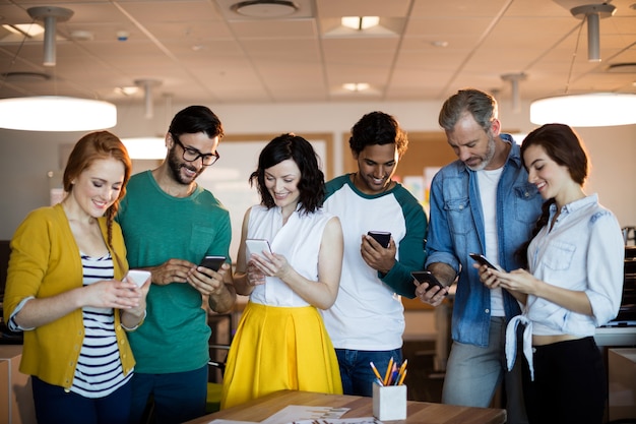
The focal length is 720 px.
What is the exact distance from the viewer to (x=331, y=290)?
2547mm

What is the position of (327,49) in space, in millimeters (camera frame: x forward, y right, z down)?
(6027, 80, -1353)

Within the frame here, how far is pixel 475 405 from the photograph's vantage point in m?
2.73

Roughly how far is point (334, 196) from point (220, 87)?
5053 mm

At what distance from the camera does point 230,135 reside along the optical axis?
29.4 ft

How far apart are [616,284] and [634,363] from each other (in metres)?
1.41

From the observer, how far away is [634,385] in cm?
352

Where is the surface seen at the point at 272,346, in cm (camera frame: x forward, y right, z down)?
(246, -15, 46)

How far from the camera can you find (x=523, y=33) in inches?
215

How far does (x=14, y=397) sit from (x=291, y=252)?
6.23ft

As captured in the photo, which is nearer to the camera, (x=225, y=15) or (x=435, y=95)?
(x=225, y=15)

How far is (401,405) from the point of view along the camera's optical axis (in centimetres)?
213

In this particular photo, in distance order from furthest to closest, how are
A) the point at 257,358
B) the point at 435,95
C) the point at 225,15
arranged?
the point at 435,95
the point at 225,15
the point at 257,358

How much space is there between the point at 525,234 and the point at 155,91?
588 cm

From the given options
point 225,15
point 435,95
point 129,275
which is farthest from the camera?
point 435,95

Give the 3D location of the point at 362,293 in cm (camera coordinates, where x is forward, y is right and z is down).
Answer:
(287, 17, 32)

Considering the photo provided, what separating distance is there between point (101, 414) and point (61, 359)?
0.76 feet

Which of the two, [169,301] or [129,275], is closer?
[129,275]

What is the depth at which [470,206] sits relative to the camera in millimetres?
2756

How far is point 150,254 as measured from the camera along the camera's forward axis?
8.48 feet

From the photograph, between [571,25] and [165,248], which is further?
[571,25]

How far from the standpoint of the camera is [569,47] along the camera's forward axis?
592cm

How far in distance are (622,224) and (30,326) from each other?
815 cm
